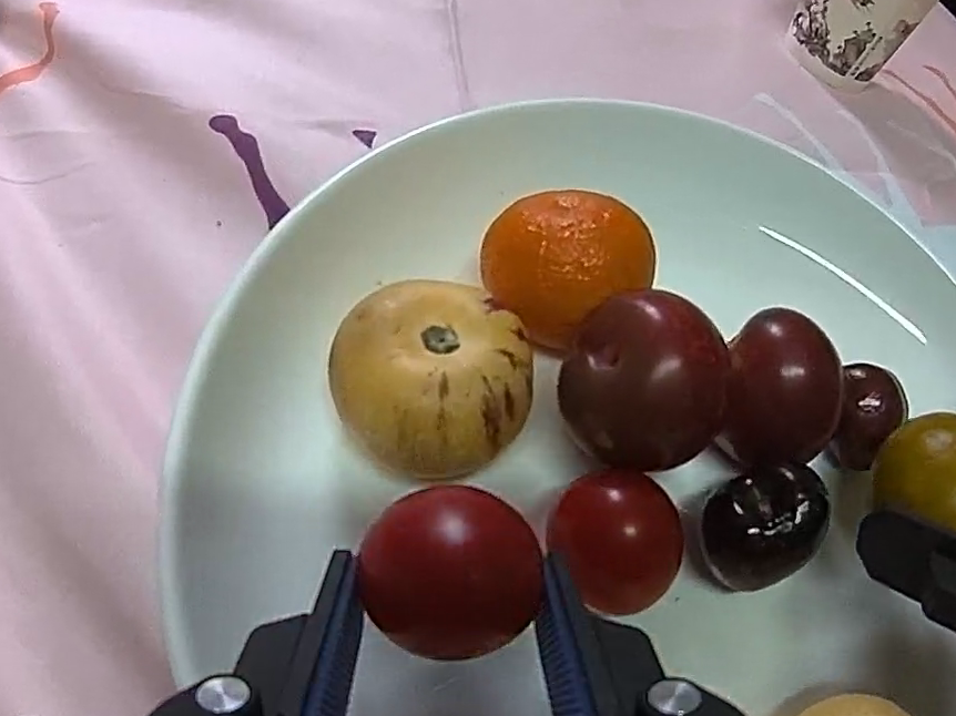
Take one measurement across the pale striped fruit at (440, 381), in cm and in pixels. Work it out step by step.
Actual size: about 4.4 cm
Edges: (327, 381), (532, 381)
Size in the image = 532 - 327 = 205 px
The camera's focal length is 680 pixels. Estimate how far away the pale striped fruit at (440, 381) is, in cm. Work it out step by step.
Depth = focal length * actual size / size in the image = 680 * 4.4 / 205 = 14.6 cm
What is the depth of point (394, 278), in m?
0.17
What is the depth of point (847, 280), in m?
0.20
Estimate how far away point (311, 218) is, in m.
0.16
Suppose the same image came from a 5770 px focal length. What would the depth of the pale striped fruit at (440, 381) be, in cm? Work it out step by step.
Depth = focal length * actual size / size in the image = 5770 * 4.4 / 205 = 123.8 cm
